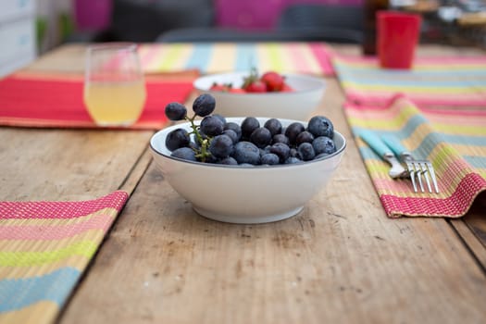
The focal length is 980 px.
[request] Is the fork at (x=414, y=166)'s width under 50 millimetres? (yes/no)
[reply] Yes.
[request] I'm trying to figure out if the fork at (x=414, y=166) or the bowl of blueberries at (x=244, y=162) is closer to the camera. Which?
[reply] The bowl of blueberries.
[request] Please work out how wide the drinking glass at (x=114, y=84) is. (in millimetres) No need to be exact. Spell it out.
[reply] Seventy-three millimetres.
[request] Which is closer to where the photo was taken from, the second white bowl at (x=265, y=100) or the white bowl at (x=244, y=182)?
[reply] The white bowl.
